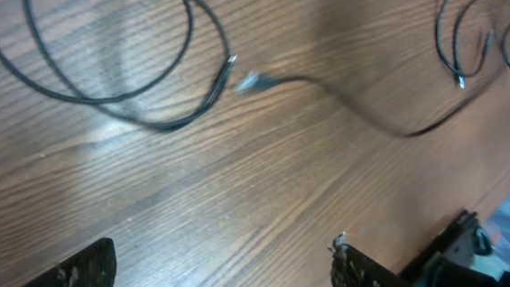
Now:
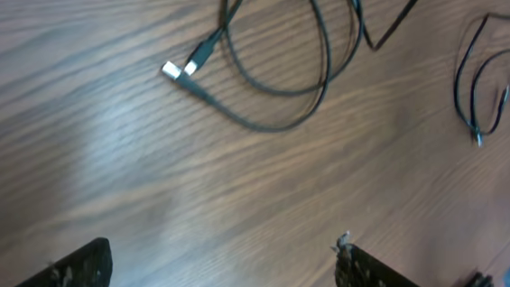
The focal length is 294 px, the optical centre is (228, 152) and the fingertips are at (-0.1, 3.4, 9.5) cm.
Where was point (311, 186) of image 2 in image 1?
[295, 123]
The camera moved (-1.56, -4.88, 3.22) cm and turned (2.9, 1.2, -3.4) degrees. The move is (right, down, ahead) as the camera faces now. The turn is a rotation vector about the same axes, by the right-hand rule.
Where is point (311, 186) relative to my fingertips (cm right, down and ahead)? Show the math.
Same point in image 1: (295, 123)
Lens distortion: small
With the camera's turn undone = (295, 123) rotated by (-2.9, -1.2, 3.4) degrees = (289, 142)
Parallax in y = 142 - 186 = -44 px
Pixels from centre = 142 - 152 = -10 px
Depth = (focal length * move down - pixels from centre * move ahead) / parallax = (294 * (-4.88) - (-10) * 3.22) / (-44) = (-1434.72 - (-32.2)) / (-44) = -1402.52 / (-44) = 31.9 cm
Right of the camera = (x - centre x) * depth / focal length = (311 - 228) * 31.9 / 294 = 9.0 cm
Down from the camera = (y - centre y) * depth / focal length = (186 - 152) * 31.9 / 294 = 3.7 cm
From the fingertips = (right, down, depth) - fingertips = (9.0, 3.7, 31.9) - (-0.1, 3.4, 9.5) = (9.1, 0.3, 22.4) cm
Would the fingertips close on that exact spot? no
